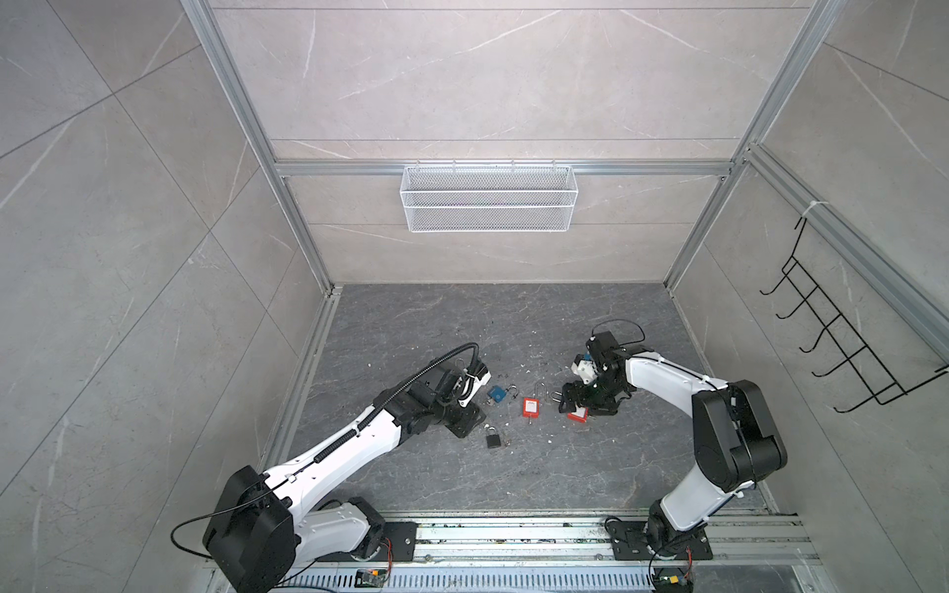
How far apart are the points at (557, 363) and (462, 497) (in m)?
0.439
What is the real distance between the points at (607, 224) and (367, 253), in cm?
76.2
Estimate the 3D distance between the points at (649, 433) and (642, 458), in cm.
7.2
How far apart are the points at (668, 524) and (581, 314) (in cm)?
63.3
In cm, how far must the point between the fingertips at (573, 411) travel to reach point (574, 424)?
3.4
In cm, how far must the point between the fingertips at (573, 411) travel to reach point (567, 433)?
5.7
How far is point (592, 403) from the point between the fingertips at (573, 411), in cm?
10.4
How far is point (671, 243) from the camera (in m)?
1.169
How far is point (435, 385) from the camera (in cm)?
61.8
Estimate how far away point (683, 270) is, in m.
1.203
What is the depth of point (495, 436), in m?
0.895
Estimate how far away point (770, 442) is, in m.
0.484
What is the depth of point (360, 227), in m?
1.092
